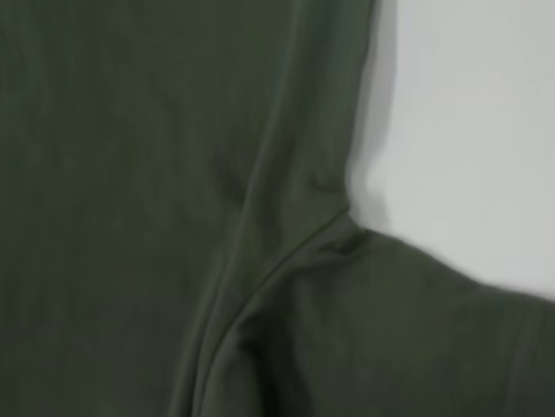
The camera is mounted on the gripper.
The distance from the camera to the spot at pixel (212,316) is 25 cm.
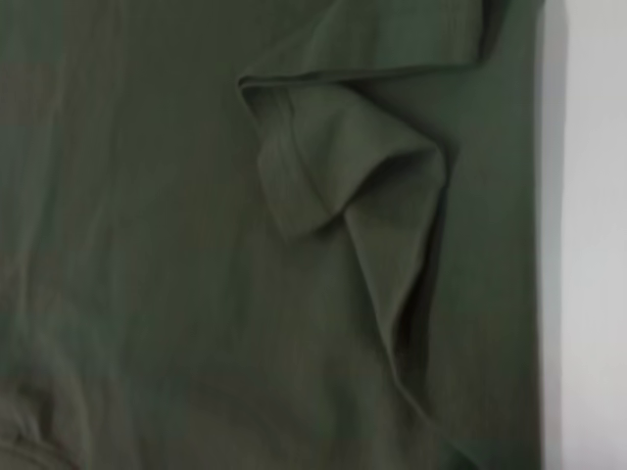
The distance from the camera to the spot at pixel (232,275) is 26 cm.
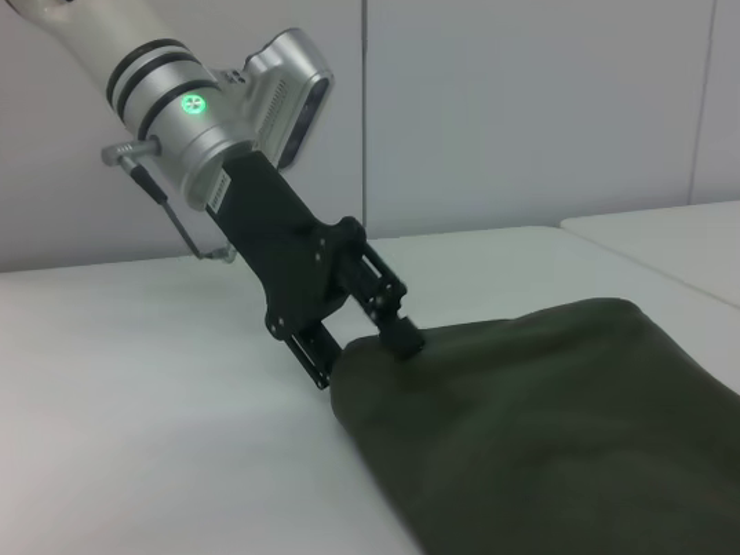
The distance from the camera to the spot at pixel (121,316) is 62 cm.
